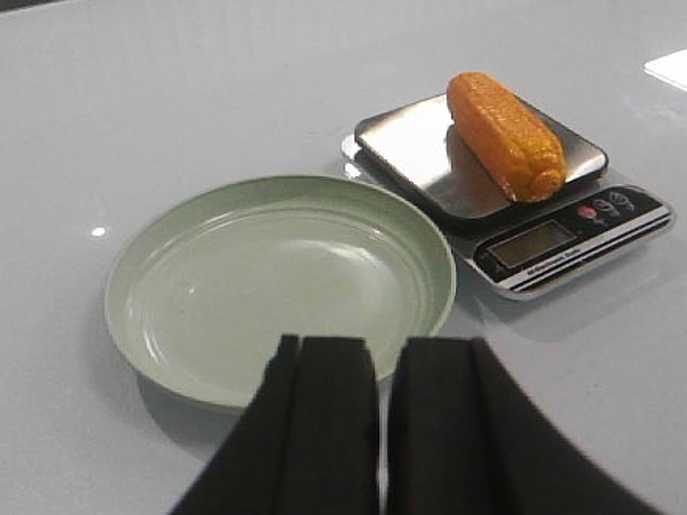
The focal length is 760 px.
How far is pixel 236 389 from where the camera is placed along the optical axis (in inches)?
15.88

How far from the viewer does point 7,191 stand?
0.57 meters

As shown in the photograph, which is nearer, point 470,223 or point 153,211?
point 470,223

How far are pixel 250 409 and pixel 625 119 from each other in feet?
1.97

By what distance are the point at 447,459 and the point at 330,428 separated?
1.4 centimetres

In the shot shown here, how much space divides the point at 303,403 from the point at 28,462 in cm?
33.6

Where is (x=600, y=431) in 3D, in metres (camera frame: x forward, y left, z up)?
(0.390, -0.130, -0.088)

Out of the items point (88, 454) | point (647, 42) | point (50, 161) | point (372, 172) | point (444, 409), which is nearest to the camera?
point (444, 409)

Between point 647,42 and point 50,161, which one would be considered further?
point 647,42

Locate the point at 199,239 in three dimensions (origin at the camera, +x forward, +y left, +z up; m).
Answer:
(0.494, 0.092, 0.012)

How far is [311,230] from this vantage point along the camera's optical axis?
1.654 ft

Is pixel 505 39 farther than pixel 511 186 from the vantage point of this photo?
Yes

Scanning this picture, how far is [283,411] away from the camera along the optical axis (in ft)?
0.31

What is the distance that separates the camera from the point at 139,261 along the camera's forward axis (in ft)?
1.53

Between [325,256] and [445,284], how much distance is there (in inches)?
3.46

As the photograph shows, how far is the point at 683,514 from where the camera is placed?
0.35 m

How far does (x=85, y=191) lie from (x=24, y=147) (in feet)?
0.29

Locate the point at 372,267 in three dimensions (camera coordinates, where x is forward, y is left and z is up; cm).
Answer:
(47.6, -1.8, -0.6)

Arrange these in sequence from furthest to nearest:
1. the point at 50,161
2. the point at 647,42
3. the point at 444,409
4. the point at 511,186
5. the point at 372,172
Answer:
the point at 647,42
the point at 50,161
the point at 372,172
the point at 511,186
the point at 444,409

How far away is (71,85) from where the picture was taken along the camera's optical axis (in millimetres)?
693

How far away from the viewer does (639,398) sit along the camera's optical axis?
1.325 feet

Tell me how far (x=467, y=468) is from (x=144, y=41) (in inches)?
29.22

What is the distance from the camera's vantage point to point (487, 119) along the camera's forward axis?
19.00 inches
